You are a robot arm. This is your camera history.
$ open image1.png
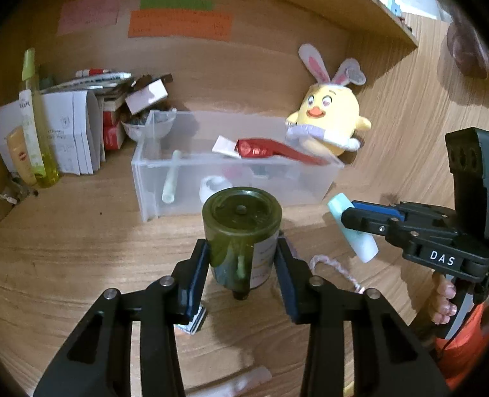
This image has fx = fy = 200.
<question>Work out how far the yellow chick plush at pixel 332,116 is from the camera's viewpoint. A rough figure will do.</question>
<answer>Around 350 millimeters</answer>
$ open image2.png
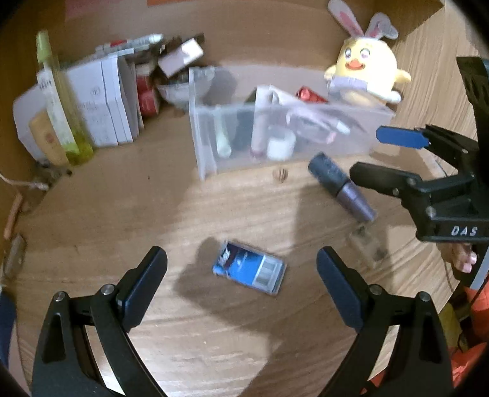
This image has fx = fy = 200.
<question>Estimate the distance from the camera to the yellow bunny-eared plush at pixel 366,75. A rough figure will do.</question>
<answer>Around 273 millimeters</answer>
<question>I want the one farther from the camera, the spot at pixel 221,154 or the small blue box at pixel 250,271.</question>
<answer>The spot at pixel 221,154</answer>
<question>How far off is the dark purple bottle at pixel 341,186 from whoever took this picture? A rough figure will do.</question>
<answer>Around 173 millimeters</answer>
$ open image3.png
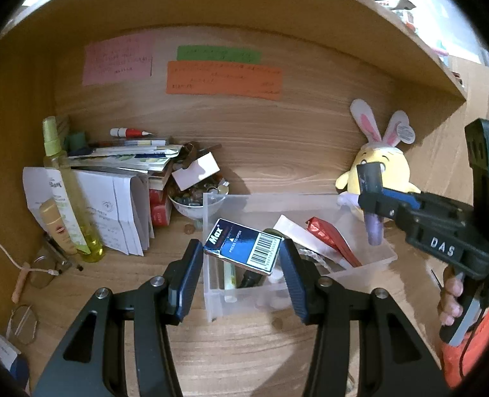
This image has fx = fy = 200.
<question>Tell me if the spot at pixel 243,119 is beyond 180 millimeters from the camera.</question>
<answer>Yes</answer>
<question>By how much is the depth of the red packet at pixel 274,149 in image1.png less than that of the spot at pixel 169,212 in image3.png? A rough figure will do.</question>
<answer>63 millimeters</answer>
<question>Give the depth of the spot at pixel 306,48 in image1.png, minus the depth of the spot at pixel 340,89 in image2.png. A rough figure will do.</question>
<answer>53 millimeters</answer>
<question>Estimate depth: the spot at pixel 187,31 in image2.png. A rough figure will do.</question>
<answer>Around 257 millimeters</answer>
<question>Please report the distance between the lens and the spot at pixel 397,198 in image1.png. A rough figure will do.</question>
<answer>Around 330 millimeters</answer>
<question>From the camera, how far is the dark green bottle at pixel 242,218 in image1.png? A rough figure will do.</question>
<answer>Around 94 millimeters</answer>
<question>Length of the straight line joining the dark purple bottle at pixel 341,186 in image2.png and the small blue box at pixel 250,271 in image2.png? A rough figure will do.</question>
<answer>Around 116 millimeters</answer>
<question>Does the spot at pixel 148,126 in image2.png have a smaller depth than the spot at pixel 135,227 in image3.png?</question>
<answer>No</answer>
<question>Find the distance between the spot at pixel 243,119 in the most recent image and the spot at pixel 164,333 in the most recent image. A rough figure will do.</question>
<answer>Around 351 millimeters</answer>
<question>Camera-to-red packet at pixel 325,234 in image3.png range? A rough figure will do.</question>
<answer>Around 287 millimeters</answer>
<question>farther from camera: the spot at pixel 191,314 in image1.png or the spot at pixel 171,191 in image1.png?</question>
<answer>The spot at pixel 171,191 in image1.png</answer>
